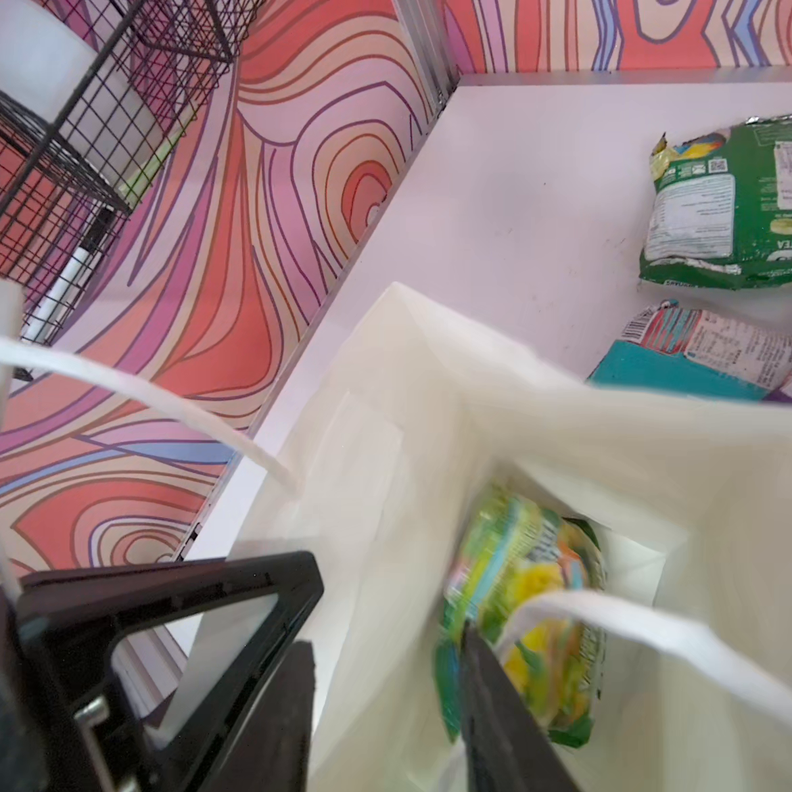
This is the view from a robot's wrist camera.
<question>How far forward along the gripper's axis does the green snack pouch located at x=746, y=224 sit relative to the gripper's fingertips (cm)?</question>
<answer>30.3</answer>
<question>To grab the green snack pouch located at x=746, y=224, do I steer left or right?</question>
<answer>right</answer>
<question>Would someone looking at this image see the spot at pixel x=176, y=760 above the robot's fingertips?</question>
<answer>no</answer>
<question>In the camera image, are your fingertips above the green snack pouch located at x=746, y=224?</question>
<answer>no</answer>
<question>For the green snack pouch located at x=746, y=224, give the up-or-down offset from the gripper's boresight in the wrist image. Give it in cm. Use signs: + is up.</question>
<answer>4.9</answer>
